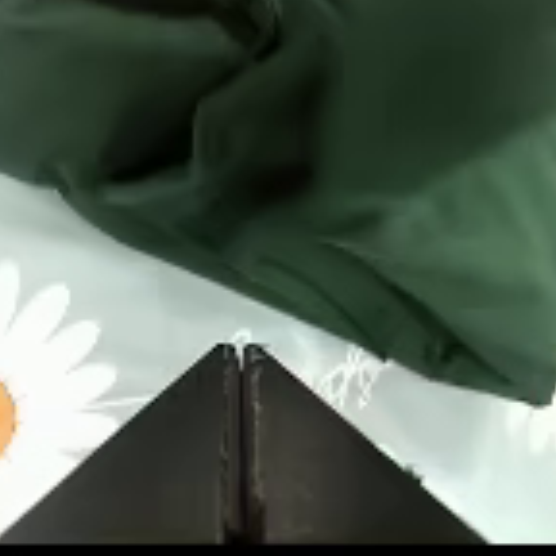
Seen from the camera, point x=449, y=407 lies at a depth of 460 mm.
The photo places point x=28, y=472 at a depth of 346 mm.
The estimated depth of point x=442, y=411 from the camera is 457 mm.
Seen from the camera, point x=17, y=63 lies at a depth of 328 mm.
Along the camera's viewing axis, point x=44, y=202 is 353 mm out.
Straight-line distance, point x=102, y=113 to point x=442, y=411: 222 mm.
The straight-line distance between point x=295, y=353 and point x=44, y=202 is 130 mm.
